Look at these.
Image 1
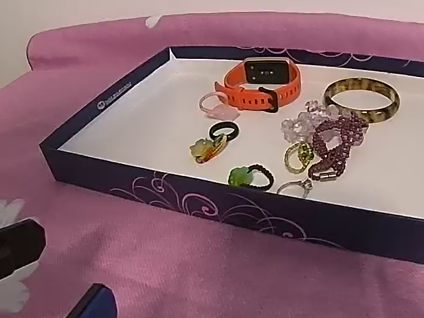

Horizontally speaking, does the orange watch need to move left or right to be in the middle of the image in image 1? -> Left.
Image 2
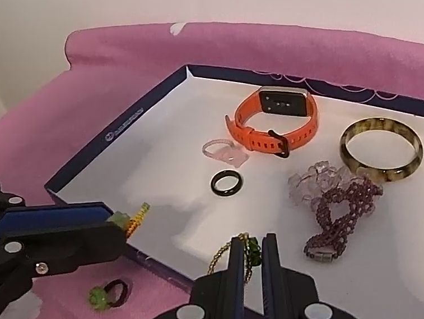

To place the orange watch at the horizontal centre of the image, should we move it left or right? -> Left.
